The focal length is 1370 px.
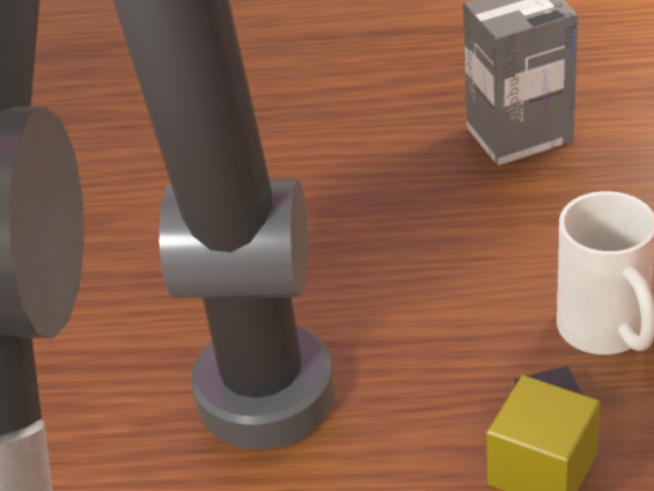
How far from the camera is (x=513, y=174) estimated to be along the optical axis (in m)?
1.18

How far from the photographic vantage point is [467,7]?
113.9 centimetres

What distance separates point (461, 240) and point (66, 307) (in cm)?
67.1

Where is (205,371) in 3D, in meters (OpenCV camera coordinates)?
(-0.087, 0.090, 0.989)

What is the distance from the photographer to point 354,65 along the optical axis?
132.0 cm

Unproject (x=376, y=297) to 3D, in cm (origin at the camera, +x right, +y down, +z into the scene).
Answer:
(3.9, 4.0, 108.0)

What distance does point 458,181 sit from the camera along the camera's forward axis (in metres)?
1.18

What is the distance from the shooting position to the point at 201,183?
2.675 feet

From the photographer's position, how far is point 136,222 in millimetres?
1176

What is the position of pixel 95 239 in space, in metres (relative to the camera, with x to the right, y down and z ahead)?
(-0.195, -0.005, 1.165)

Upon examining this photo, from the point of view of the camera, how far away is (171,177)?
0.83 meters

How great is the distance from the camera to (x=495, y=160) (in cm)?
118.6

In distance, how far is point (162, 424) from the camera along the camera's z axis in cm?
100.2
